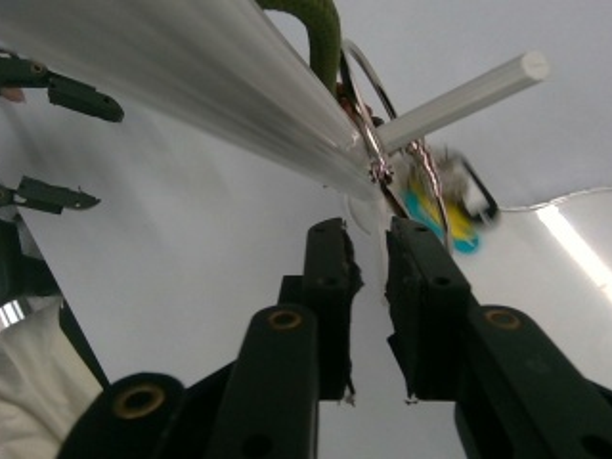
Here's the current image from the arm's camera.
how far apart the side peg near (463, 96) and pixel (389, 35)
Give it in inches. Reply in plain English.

The vector from the side peg near (463, 96) to pixel (389, 35) has a length of 7.4 in.

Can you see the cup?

No.

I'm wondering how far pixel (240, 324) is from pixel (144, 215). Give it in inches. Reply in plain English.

The direct distance between pixel (144, 215) and pixel (240, 324) works out to 4.4 in.

